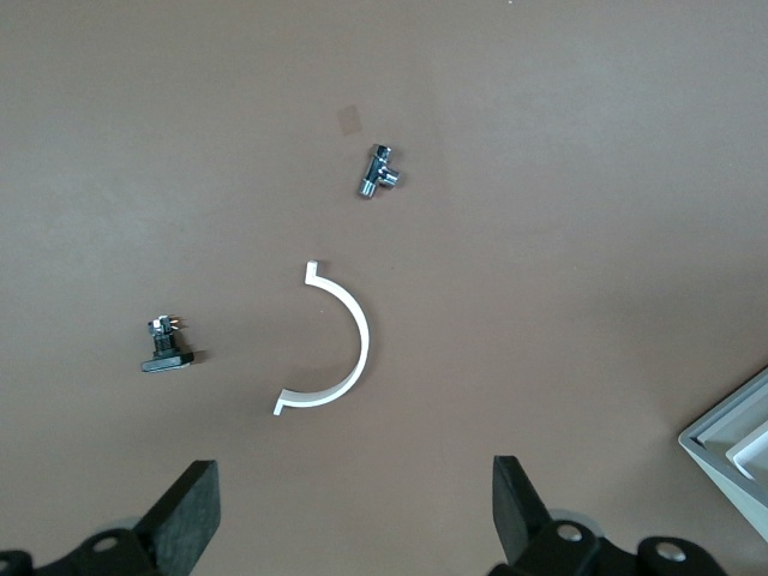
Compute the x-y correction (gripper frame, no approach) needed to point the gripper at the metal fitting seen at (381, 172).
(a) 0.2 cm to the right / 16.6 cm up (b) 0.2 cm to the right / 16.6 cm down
a
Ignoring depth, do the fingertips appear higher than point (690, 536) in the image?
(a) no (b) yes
b
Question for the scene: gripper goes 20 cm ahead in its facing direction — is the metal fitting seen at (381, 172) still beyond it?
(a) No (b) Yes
b
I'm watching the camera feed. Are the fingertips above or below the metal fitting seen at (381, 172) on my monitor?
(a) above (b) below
b
